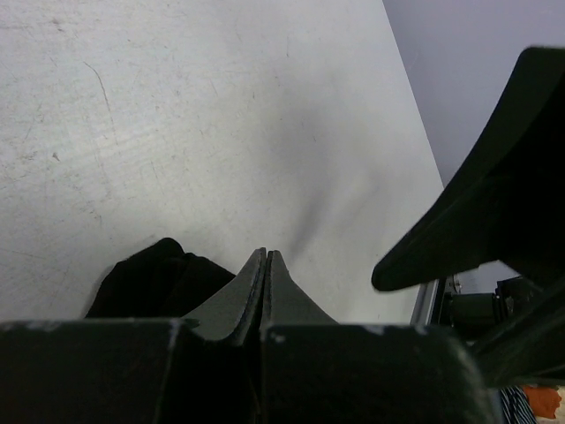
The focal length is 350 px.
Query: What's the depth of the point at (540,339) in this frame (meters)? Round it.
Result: Looks like 0.11 m.
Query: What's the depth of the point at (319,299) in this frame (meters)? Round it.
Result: Looks like 0.24 m.
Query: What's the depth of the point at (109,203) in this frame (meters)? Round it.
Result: Looks like 0.14 m.
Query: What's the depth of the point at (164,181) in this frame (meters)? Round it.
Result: Looks like 0.16 m.
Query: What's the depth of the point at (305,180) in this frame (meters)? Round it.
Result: Looks like 0.26 m.
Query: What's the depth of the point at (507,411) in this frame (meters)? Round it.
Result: Looks like 0.66 m.
